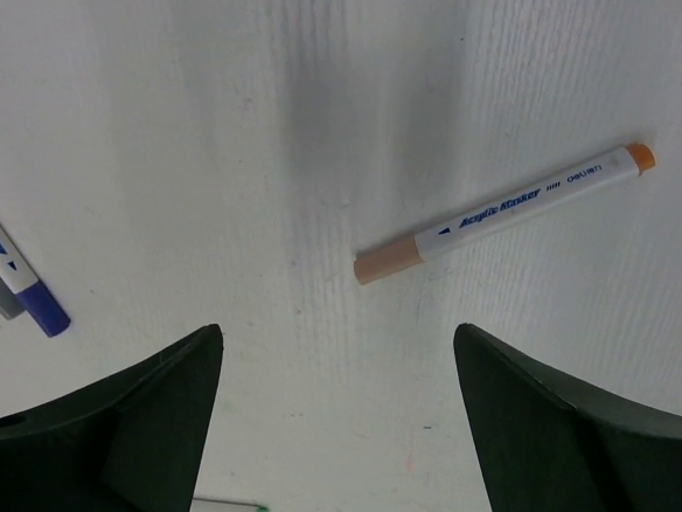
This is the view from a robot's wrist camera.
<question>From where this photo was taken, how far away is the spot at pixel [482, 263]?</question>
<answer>The spot at pixel [482, 263] is at a depth of 20.0cm.</answer>
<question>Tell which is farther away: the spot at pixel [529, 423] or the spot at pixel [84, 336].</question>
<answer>Of the spot at pixel [529, 423] and the spot at pixel [84, 336], the more remote from the camera is the spot at pixel [84, 336].</answer>
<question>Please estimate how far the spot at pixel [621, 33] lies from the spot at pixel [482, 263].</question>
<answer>The distance from the spot at pixel [621, 33] to the spot at pixel [482, 263] is 9.7cm.</answer>
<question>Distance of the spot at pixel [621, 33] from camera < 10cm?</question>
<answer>No</answer>
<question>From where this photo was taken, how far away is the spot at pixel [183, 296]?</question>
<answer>The range from the camera to the spot at pixel [183, 296] is 23.0cm.</answer>
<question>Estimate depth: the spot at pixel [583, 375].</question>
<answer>The depth at the spot at pixel [583, 375] is 21.9cm.</answer>
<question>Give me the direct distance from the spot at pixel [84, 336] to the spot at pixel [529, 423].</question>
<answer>Between the spot at pixel [84, 336] and the spot at pixel [529, 423], the distance is 24.1cm.</answer>
